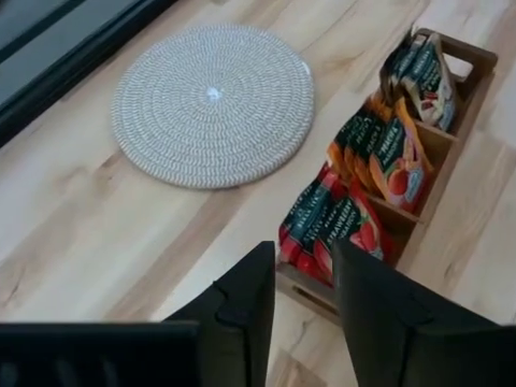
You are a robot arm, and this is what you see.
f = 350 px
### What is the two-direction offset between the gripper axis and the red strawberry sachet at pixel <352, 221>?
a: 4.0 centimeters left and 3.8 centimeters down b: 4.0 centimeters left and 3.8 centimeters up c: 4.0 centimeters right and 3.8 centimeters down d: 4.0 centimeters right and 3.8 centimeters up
c

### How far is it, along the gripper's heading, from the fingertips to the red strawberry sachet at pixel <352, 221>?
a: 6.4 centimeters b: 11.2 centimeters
b

